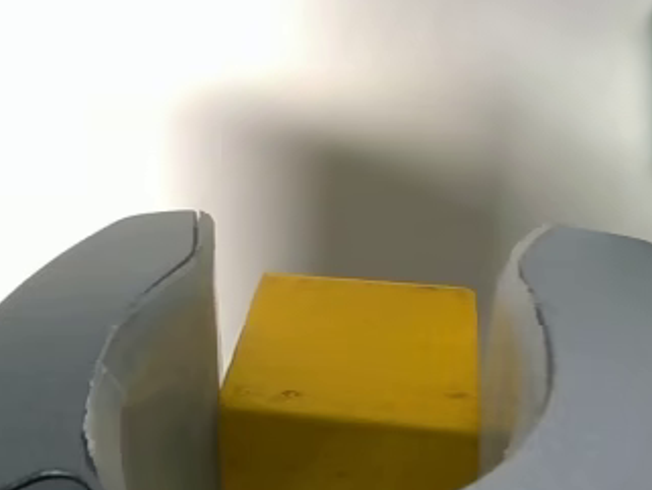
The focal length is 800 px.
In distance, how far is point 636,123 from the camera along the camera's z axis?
0.205m

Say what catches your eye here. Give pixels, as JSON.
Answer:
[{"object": "cube", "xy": [350, 399]}]

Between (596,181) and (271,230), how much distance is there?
0.085m

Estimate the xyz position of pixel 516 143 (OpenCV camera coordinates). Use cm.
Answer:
(4.7, -2.5, 20.9)

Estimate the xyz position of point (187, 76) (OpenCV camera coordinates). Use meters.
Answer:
(-0.035, -0.043, 0.202)

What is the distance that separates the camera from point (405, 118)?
20.6 centimetres

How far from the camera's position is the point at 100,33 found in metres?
0.197

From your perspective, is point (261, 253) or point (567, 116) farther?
point (261, 253)

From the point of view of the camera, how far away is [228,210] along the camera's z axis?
222 millimetres

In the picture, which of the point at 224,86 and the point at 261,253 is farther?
the point at 261,253

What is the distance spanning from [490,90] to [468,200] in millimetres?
30

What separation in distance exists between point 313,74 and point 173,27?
3.7cm

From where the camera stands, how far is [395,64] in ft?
0.653

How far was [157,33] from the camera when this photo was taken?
19.7 cm

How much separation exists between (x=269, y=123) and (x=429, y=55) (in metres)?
0.043

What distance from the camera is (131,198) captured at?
0.221m

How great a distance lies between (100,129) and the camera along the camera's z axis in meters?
0.211
